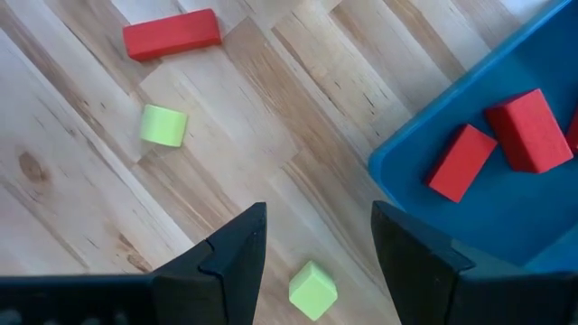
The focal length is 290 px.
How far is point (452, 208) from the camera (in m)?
0.26
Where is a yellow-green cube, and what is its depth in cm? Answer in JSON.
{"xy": [312, 284], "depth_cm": 23.5}
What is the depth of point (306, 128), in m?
0.26
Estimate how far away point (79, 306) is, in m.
0.04
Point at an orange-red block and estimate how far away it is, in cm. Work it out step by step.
Position in the image: (468, 153)
Edges: (441, 193), (481, 132)
Span in pixels = √((481 - 441)² + (193 - 132)²) = 73 px
Real span ≈ 6.0 cm
Distance from the camera = focal length · real span / span in pixels = 290 · 6.0 / 73 = 23.8 cm
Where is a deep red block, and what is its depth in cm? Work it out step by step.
Position in the image: (172, 35)
Edges: (125, 45), (218, 25)
Span in pixels = √((218 - 125)² + (45 - 25)²) = 95 px
Real span ≈ 7.8 cm
Distance from the camera = focal length · real span / span in pixels = 290 · 7.8 / 95 = 23.8 cm
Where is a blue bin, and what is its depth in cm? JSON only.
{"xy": [512, 218], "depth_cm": 26.2}
